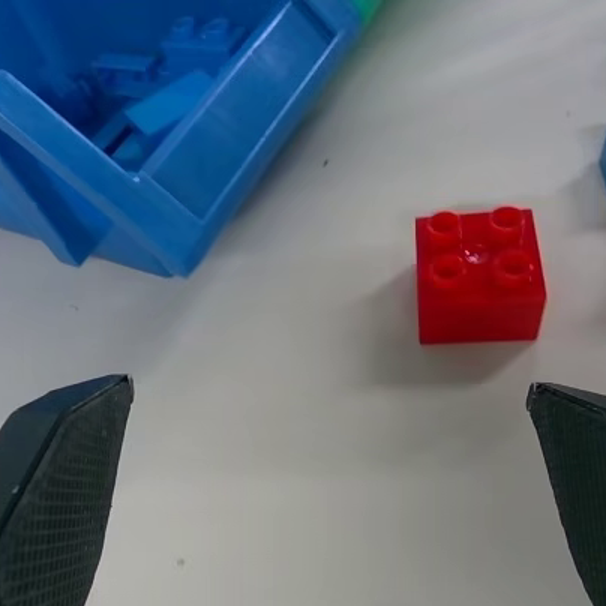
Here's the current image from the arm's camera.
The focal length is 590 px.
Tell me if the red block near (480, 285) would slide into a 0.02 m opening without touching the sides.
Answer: No.
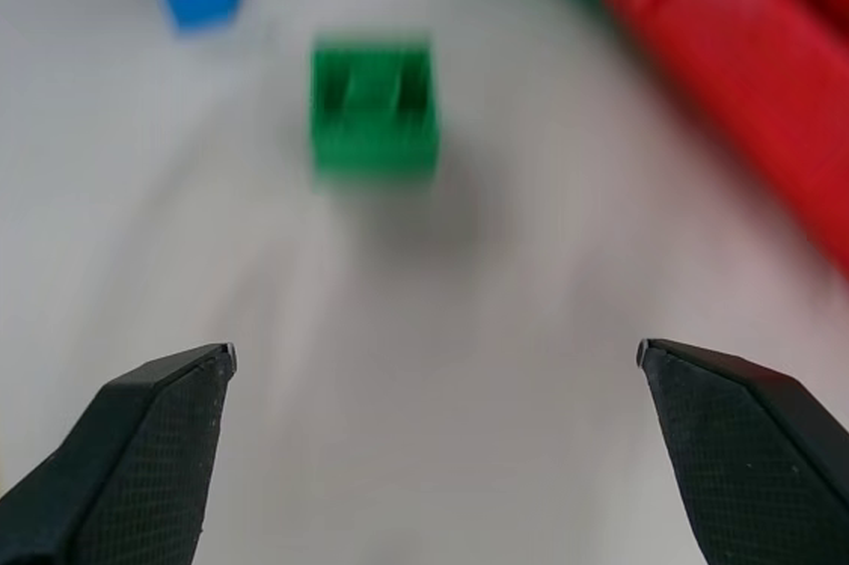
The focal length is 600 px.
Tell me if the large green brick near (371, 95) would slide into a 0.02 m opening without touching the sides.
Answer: No.
